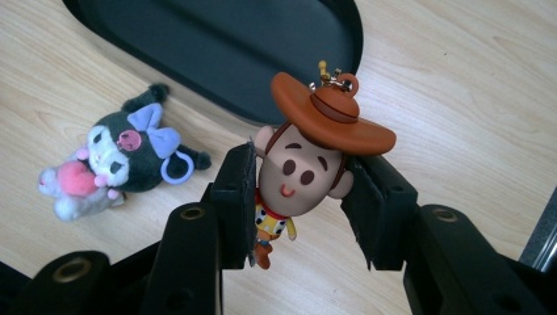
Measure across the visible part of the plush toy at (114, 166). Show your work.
Actual size ≈ 10.7 cm
Edge pixels: (55, 203), (174, 130)
Size in the image = √((174 − 55)² + (203 − 130)²) = 140 px
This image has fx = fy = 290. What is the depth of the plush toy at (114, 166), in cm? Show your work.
Depth = focal length × actual size ÷ size in the image = 290 × 10.7 ÷ 140 = 22.2 cm
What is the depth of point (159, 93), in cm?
26.9
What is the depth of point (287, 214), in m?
0.096
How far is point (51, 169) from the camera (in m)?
0.228
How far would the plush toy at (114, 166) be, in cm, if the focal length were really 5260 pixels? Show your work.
Depth = focal length × actual size ÷ size in the image = 5260 × 10.7 ÷ 140 = 402.0 cm
